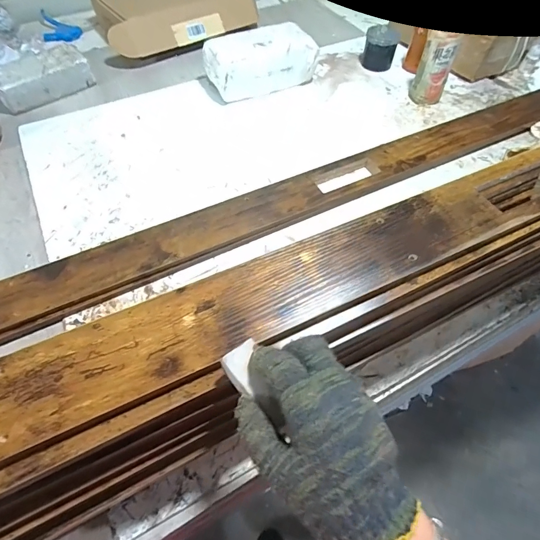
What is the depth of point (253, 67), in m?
0.794
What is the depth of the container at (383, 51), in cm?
92.4
